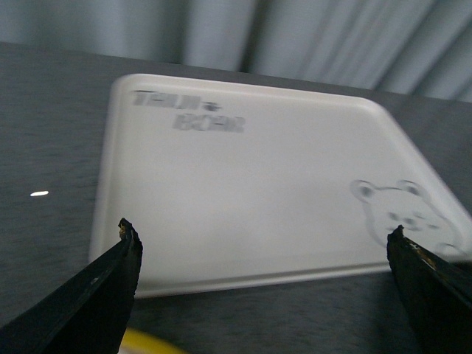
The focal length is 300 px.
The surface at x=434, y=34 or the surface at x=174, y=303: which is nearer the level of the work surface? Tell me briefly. The one that's lower is the surface at x=174, y=303.
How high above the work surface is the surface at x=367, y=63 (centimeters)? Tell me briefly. Relative to the work surface, the height of the surface at x=367, y=63 is 4.8 centimeters.
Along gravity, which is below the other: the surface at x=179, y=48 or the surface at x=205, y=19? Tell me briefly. The one that's lower is the surface at x=179, y=48.
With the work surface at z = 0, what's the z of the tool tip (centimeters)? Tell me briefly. The fingertips are 13.0 centimeters off the work surface.
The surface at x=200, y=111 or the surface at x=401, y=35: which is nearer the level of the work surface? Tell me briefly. The one that's lower is the surface at x=200, y=111.
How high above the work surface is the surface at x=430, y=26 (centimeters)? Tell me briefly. The surface at x=430, y=26 is 11.9 centimeters above the work surface.
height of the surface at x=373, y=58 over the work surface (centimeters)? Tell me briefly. The surface at x=373, y=58 is 5.9 centimeters above the work surface.
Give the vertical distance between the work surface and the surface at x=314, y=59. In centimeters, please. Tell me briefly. Measured up from the work surface, the surface at x=314, y=59 is at 4.1 centimeters.
